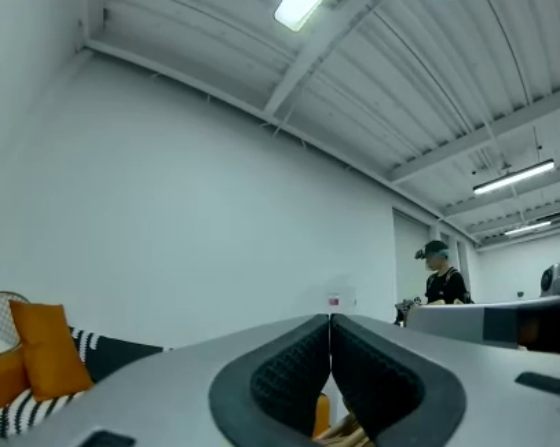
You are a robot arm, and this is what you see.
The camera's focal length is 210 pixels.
Q: Work out how far the point at [204, 274] is from the camera's viewpoint. (Unit: meters) Leave out the unit.
A: 1.70
Q: How far is the point at [401, 116] from me, looking through this camera? (Unit: meters) Leave out the unit.
A: 1.93
Q: Camera distance of the point at [413, 285]? (Unit: meters) Leave out the unit.
A: 3.16
